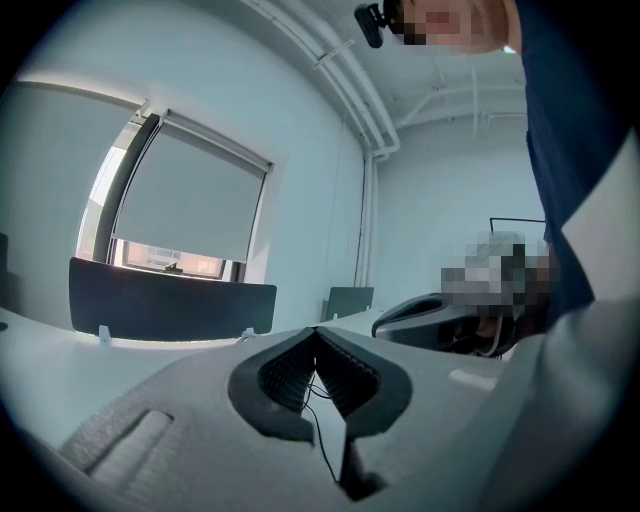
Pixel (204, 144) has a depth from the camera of 612 millimeters.
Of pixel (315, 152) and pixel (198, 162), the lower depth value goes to pixel (198, 162).
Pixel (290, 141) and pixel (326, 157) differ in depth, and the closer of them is pixel (290, 141).
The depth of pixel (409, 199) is 1628 millimeters.
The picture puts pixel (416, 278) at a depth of 1450 millimeters.
